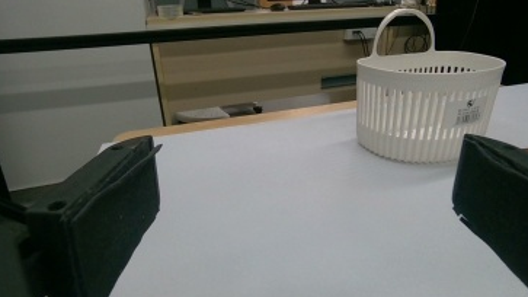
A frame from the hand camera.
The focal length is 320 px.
Would a 20 cm slot accommodate the basket widthwise?
yes
How far is the basket from me, looking through this camera?
30.8 cm
